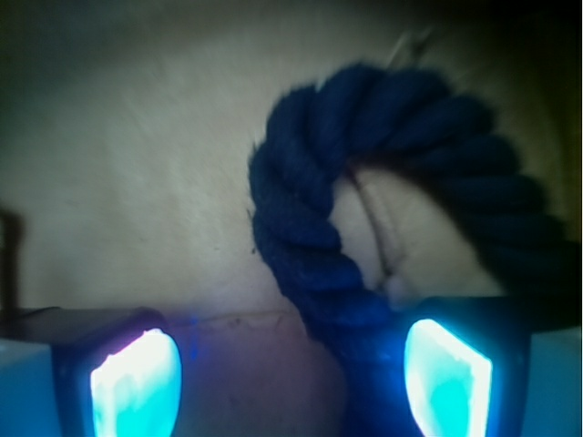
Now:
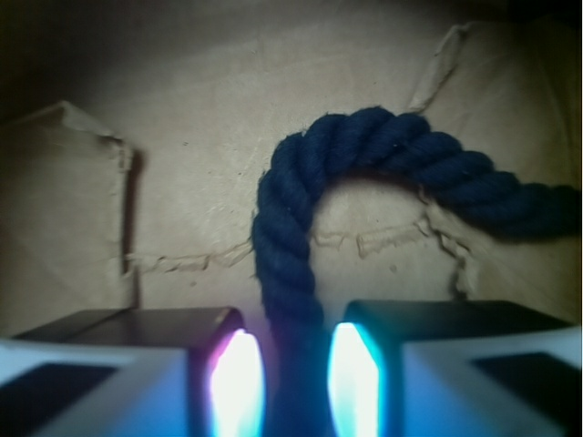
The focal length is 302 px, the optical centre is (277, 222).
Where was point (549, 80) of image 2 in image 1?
[541, 98]
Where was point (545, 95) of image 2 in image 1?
[535, 118]
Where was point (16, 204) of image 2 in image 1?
out of view
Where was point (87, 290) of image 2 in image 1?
out of view
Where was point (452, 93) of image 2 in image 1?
hidden
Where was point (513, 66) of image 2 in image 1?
[494, 82]
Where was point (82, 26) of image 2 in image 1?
out of view
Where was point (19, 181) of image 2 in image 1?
out of view
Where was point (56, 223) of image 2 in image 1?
out of view
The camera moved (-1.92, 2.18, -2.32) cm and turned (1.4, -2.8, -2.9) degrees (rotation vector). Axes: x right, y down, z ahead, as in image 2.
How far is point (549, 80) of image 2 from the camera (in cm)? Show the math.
In image 1: (541, 98)
Lens distortion: too large to triangulate
Depth ≈ 9.3 cm
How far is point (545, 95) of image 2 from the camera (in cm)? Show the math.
In image 1: (535, 118)
Lens distortion: too large to triangulate
Depth ≈ 9.4 cm
